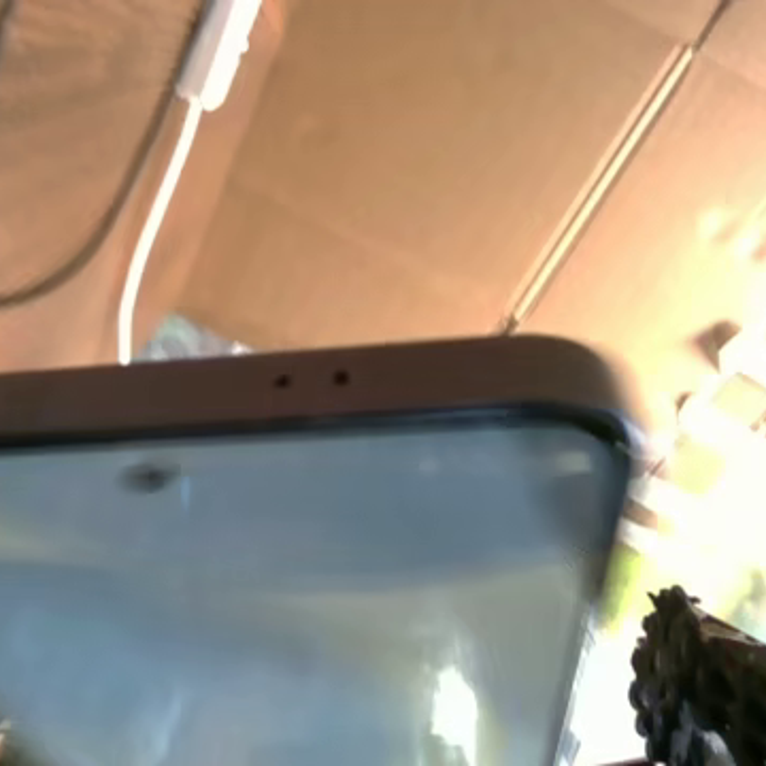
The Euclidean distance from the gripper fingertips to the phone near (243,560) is 0.039 metres.
